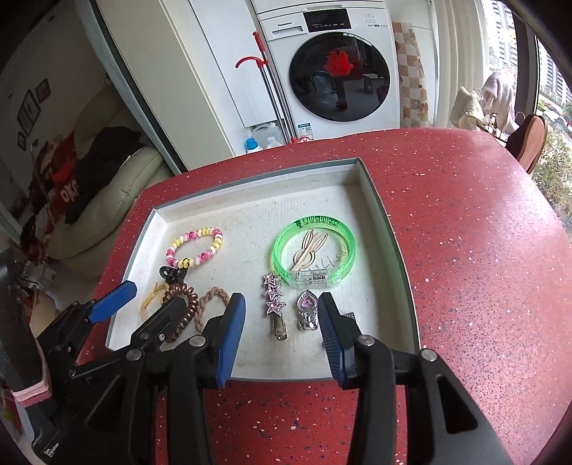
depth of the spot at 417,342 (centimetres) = 10.8
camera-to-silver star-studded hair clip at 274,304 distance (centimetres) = 18.0
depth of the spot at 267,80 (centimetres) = 69.7
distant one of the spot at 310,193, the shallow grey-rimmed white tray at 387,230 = spot at 310,193
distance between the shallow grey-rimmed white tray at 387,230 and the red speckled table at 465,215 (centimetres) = 12.1
